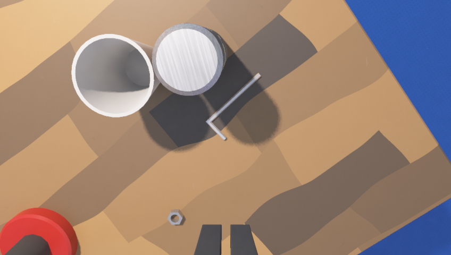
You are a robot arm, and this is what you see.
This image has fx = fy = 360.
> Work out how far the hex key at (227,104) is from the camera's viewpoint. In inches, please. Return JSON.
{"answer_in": 15.7}
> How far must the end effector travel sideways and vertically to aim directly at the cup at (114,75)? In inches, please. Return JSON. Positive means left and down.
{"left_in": 4.5, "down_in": -1.7}
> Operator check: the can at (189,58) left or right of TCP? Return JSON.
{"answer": "left"}
